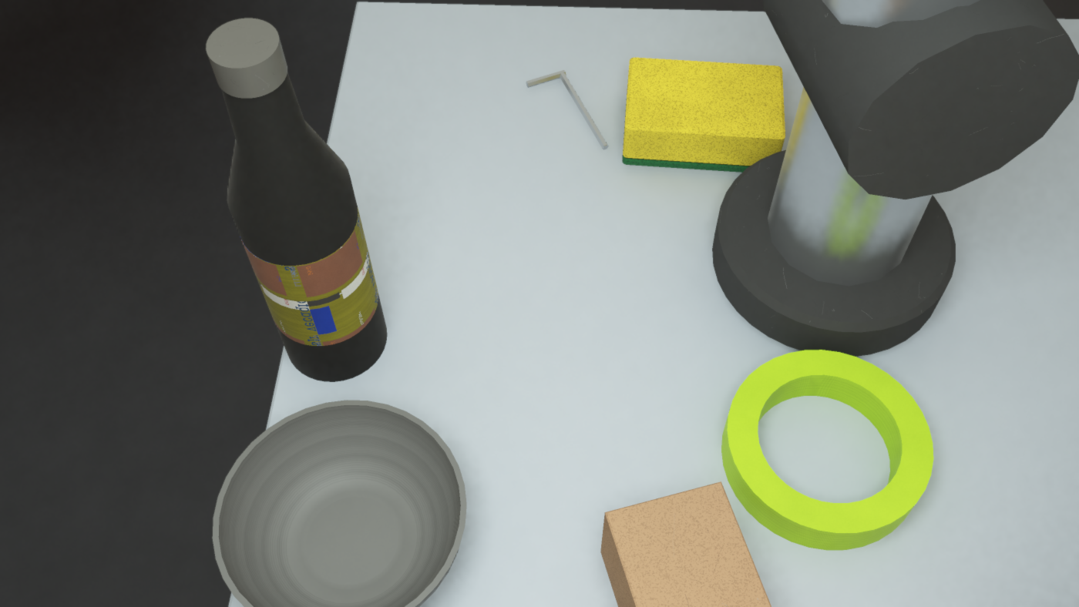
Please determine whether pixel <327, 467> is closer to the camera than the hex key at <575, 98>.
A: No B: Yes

B

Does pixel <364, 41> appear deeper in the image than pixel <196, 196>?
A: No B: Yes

A

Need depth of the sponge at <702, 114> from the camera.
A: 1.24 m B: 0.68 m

B

